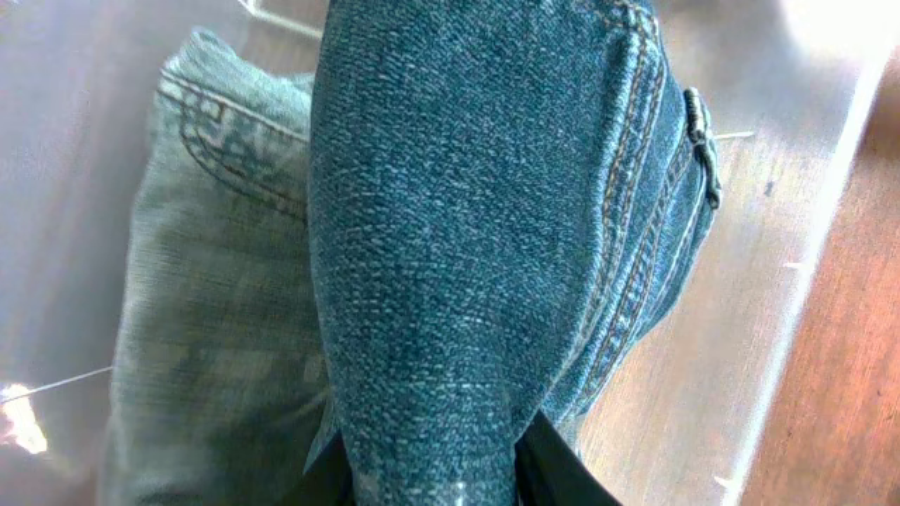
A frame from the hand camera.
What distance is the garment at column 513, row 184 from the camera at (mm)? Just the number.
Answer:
83
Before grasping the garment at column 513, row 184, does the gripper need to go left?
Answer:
no
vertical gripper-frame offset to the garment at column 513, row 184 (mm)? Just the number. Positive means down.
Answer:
-47
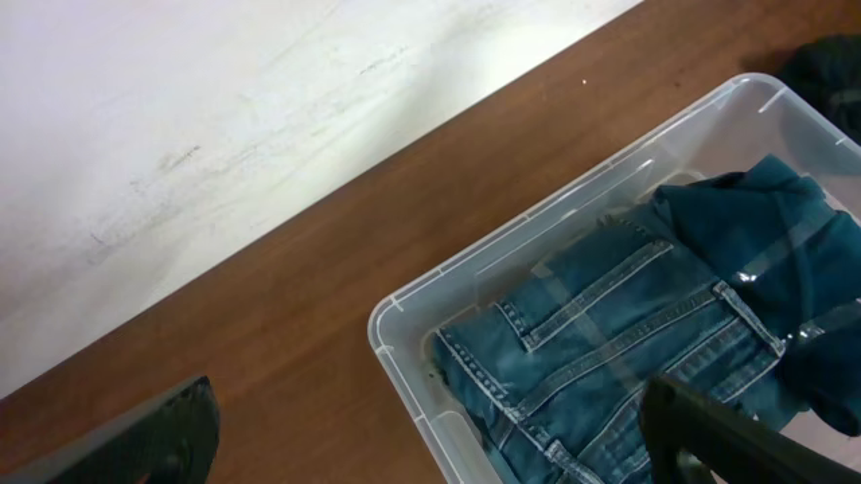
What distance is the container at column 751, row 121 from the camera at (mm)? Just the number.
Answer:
378
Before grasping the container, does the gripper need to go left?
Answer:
no
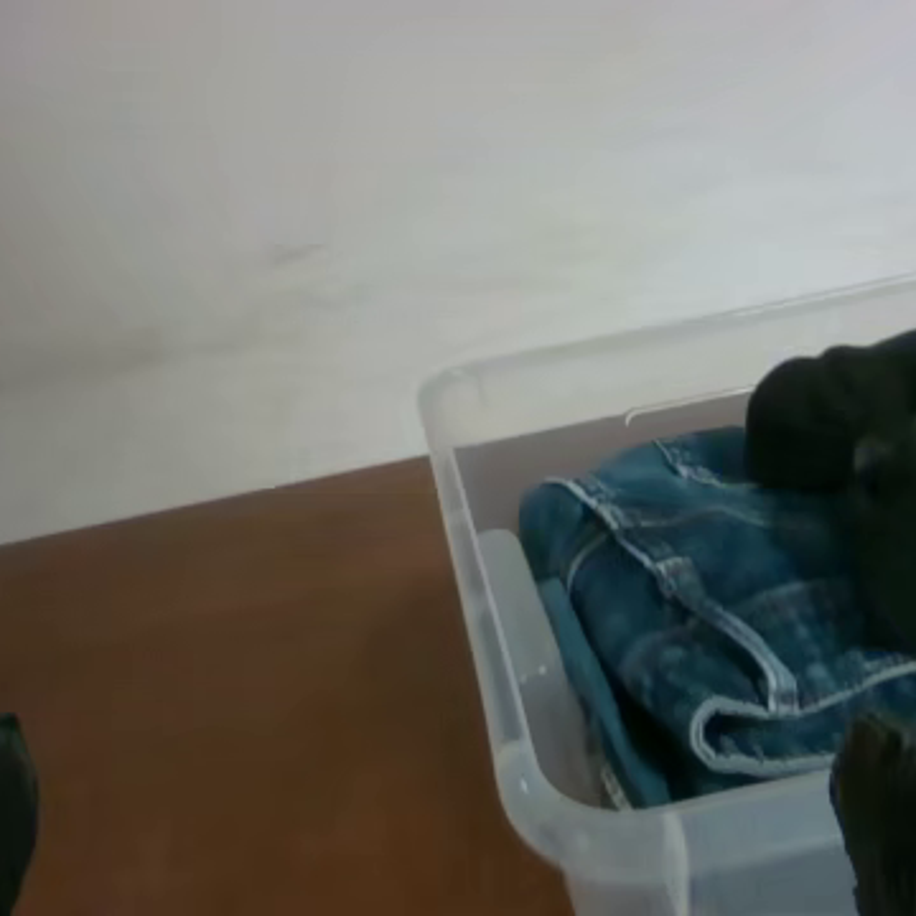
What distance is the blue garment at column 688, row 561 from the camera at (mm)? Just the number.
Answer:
280
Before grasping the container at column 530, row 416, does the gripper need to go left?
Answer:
no
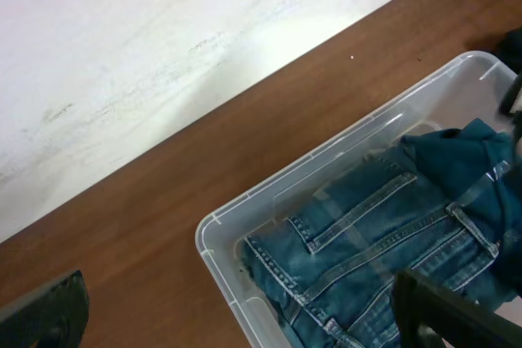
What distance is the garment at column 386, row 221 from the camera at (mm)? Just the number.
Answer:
339
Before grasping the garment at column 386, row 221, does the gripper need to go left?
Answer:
no
